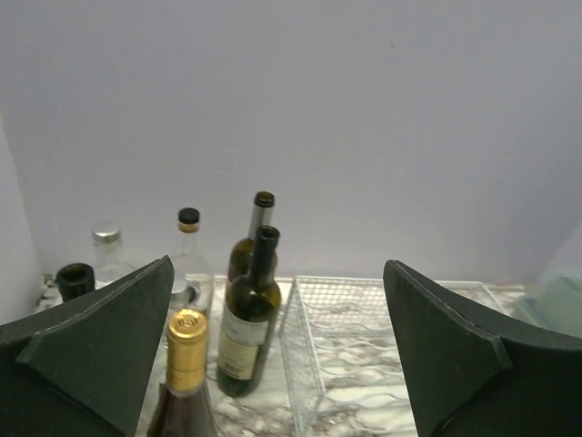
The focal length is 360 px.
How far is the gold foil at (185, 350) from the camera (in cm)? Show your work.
Real span ≈ 2.6 cm
Endpoints: (168, 350), (205, 350)
Span in the image = 205 − 168 = 37 px
Distance from the camera = focal length × real span ÷ span in the image = 360 × 2.6 ÷ 37 = 25.3 cm
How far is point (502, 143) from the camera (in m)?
0.693
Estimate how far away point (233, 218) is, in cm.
68.8
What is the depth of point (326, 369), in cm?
62.4
